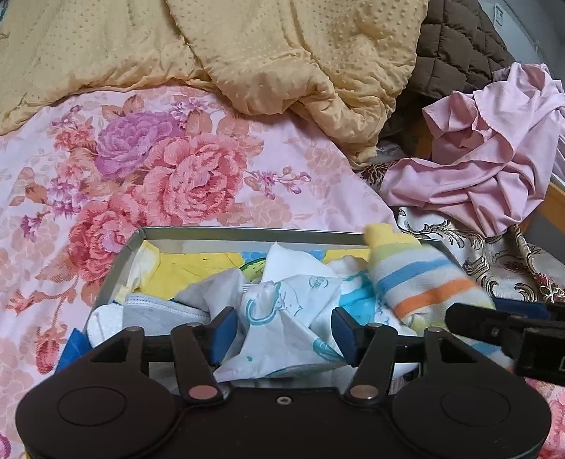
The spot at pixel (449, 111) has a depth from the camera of 42 centimetres.
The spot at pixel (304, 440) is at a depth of 4 centimetres.
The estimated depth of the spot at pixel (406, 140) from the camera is 58 centimetres.
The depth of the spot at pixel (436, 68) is 43 centimetres.
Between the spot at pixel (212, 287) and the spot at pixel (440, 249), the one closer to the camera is the spot at pixel (212, 287).
